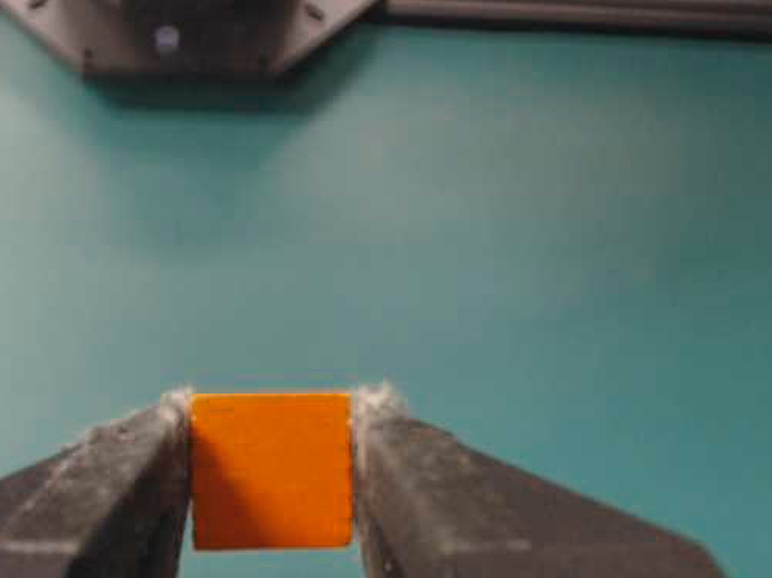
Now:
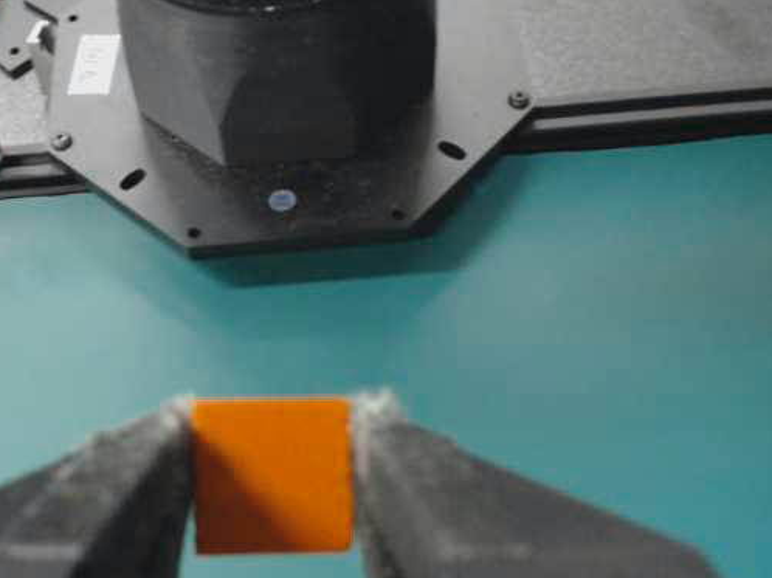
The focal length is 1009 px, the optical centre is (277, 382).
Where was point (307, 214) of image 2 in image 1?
[188, 51]
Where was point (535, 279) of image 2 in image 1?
[373, 131]
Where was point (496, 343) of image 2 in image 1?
[333, 178]
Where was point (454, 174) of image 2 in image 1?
[316, 31]
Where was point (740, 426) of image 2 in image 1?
[512, 263]
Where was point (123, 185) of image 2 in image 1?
[30, 4]
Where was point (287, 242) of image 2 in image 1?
[168, 72]
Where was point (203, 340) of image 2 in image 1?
[88, 148]
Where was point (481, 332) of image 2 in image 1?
[322, 168]
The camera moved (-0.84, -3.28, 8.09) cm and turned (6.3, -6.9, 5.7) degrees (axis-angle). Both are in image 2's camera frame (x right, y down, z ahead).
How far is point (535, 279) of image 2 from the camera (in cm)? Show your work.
In image 1: (373, 131)
Lens distortion: small
Without the rotation = (373, 131) rotated by (-6.3, 6.9, -5.7) degrees = (474, 229)
Parallax in x = 474 - 535 = -61 px
Pixels from centre = 474 - 277 = 197 px
Depth = (focal length * move right - pixels from centre * move ahead) / parallax = (1009 * (-0.84) - 197 * 8.09) / (-61) = (-847.56 - 1593.73) / (-61) = -2441.29 / (-61) = 40.0 cm
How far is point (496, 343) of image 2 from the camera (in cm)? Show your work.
In image 1: (333, 178)
Lens distortion: small
Without the rotation = (333, 178) rotated by (-6.3, 6.9, -5.7) degrees = (439, 279)
Parallax in y = 279 - 343 = -64 px
Pixels from centre = 279 - 382 = -103 px
Depth = (focal length * move down - pixels from centre * move ahead) / parallax = (1009 * (-3.28) - (-103) * 8.09) / (-64) = (-3309.52 - (-833.27)) / (-64) = -2476.25 / (-64) = 38.7 cm
